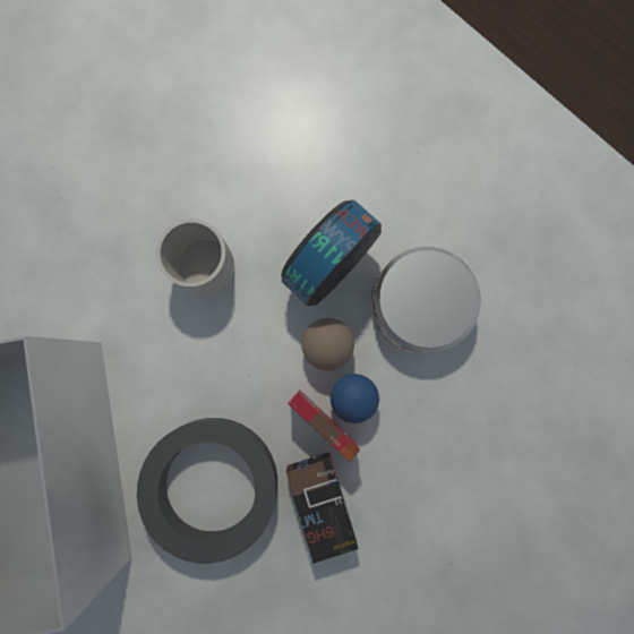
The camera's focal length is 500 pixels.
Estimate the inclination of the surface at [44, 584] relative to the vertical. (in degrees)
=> About 0 degrees
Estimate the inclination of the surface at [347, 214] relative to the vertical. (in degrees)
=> About 58 degrees
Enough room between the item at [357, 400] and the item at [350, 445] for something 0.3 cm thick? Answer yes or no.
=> Yes
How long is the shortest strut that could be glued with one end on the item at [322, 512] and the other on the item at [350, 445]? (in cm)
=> About 0.9 cm
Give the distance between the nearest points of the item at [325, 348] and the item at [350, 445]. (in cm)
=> About 2.3 cm
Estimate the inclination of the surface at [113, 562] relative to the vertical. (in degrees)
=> About 0 degrees
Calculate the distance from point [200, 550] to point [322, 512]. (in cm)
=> About 9.8 cm
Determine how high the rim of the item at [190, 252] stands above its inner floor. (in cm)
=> About 5.1 cm
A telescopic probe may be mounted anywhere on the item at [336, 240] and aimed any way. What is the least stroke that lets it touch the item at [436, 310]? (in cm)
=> About 2.0 cm
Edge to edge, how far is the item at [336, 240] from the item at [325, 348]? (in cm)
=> About 1.2 cm
